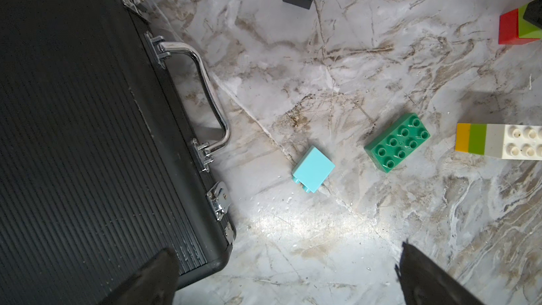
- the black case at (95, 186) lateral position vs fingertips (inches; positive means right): -6.4
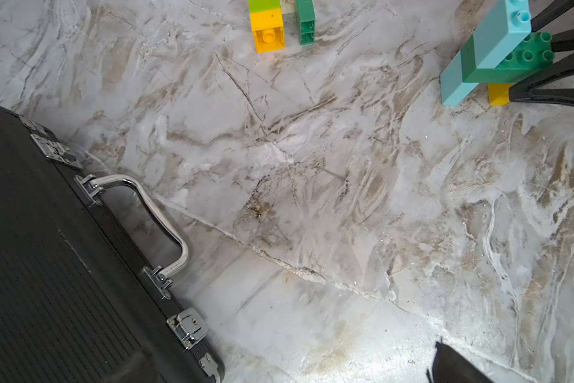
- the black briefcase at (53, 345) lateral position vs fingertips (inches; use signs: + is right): -6.8
